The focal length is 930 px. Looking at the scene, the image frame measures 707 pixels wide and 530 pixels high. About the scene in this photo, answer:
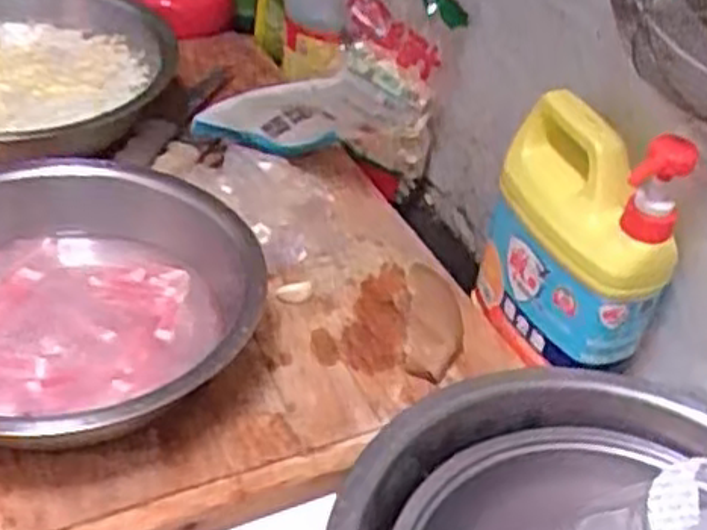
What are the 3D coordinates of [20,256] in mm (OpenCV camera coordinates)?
(-241, -6, 678)

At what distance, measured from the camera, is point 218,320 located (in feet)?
2.131

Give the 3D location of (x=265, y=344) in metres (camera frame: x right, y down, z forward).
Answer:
(-0.063, 0.057, 0.662)

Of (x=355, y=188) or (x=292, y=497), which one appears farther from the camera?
(x=355, y=188)

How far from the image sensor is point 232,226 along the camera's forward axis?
2.243ft

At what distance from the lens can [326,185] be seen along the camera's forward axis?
0.806 metres

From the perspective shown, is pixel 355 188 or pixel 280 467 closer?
pixel 280 467

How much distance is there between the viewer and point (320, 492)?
1.954ft

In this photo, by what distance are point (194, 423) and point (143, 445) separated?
0.038 m

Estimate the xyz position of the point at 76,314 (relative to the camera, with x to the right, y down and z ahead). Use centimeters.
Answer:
(-18.7, 3.4, 62.9)

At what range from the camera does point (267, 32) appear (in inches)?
39.97

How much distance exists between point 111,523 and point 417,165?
0.475 meters

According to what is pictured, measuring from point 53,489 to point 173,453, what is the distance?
2.91 inches

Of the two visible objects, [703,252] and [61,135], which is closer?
[703,252]

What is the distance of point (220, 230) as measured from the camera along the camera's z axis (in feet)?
2.249

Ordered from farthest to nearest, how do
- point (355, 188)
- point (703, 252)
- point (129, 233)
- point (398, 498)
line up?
point (355, 188) > point (129, 233) > point (703, 252) > point (398, 498)

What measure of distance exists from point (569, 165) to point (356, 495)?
270mm

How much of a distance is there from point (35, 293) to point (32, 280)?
18mm

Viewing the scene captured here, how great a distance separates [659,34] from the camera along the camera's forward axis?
514 mm

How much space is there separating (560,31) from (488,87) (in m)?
0.109

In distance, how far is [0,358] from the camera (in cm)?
60.1

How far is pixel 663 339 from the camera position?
0.639 m

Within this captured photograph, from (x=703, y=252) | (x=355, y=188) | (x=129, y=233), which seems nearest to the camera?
(x=703, y=252)
